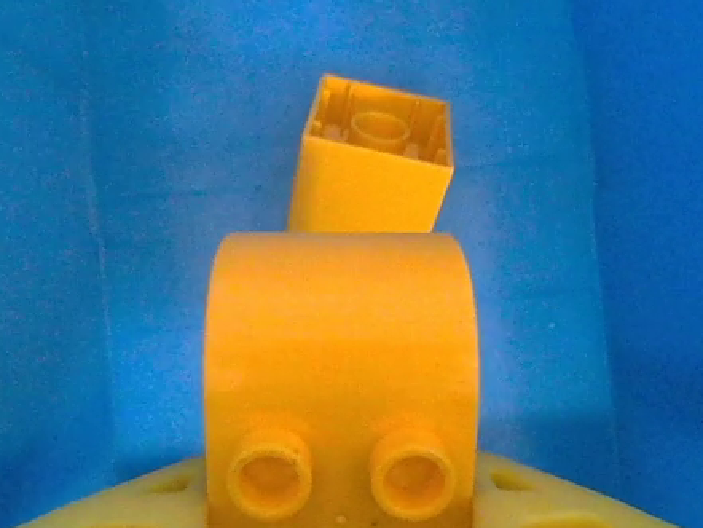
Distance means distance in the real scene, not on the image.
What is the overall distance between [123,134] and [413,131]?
0.072 meters

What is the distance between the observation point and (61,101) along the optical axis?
0.143 metres

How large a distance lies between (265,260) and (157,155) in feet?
0.312

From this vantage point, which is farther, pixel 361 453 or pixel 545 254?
pixel 545 254

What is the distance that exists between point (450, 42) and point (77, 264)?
0.107 meters

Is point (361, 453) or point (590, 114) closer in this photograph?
point (361, 453)

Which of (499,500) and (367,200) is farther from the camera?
(367,200)

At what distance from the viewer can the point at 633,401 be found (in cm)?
15.1

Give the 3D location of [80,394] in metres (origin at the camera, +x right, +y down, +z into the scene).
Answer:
(-0.061, 0.029, 0.138)

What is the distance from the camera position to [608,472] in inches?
6.30

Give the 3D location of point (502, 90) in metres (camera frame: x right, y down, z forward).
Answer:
(0.038, -0.044, 0.160)

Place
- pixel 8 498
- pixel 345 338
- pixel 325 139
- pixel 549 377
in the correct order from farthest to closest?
pixel 549 377, pixel 325 139, pixel 8 498, pixel 345 338

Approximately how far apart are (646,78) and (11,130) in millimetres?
132

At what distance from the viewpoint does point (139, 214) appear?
0.154 metres

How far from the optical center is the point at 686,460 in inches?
5.21

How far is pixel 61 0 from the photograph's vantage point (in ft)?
0.476

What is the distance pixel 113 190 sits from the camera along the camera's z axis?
15.4 cm

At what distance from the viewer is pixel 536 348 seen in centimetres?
15.9

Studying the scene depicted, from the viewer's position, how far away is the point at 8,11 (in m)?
0.123

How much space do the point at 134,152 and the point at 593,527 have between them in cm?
13.0

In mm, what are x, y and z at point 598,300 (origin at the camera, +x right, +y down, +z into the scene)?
(63, 9, 161)

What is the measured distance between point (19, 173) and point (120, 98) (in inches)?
1.57

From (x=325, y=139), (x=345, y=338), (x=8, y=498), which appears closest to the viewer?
(x=345, y=338)
